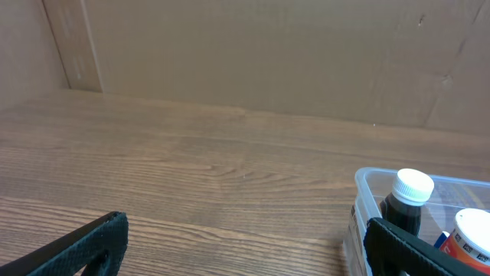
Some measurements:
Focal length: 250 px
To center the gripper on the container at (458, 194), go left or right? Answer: The answer is right.
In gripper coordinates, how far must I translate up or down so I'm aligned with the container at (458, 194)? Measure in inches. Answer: Shift 3.7 in down.
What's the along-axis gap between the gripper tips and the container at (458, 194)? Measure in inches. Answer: Still 5.4 in.
